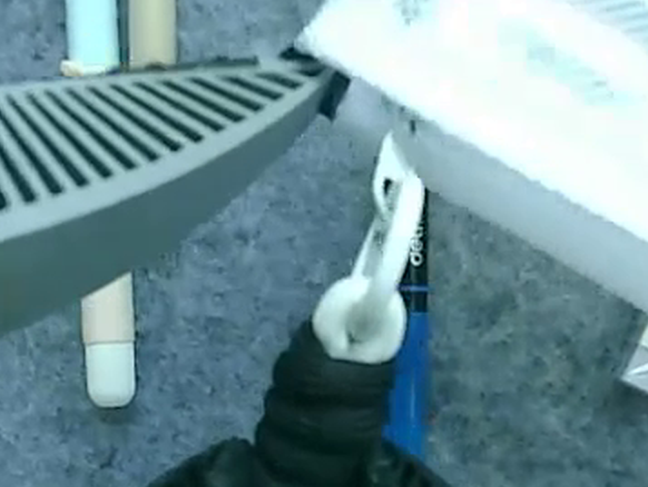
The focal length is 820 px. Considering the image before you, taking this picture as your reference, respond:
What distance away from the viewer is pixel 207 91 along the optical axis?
0.115m

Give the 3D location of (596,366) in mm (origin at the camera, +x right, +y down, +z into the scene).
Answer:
(60, 27, 178)

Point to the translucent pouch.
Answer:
[616,109]

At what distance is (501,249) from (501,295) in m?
0.010

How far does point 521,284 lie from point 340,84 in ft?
0.249

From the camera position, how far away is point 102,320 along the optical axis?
192 mm

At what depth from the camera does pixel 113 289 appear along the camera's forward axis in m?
0.194

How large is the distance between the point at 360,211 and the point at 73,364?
8.1cm

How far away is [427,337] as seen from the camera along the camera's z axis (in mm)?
182

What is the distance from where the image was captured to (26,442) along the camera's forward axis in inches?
8.05

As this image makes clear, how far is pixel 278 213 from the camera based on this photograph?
196 mm

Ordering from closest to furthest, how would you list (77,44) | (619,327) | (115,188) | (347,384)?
(115,188) < (347,384) < (619,327) < (77,44)

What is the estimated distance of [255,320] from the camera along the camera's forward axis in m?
0.195

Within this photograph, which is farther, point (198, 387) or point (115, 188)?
point (198, 387)

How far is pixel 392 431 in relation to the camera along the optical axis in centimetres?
17.6

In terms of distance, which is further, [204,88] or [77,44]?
[77,44]

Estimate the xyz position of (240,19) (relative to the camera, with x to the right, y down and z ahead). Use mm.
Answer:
(-20, -54, 203)

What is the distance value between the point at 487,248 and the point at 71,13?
113 millimetres
